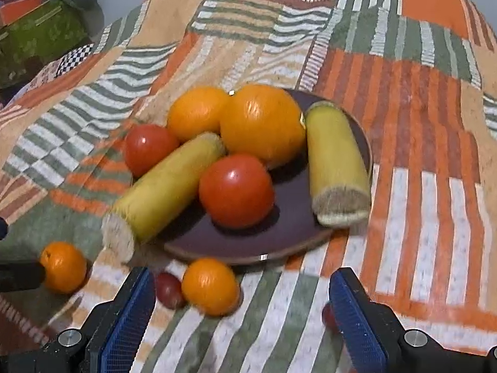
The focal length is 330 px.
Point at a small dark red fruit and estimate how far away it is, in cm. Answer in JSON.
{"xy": [169, 289], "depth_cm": 19.0}
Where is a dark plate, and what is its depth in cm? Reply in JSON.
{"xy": [292, 235], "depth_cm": 20.5}
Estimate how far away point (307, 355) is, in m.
0.156
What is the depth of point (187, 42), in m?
0.420
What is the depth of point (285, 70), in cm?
34.1
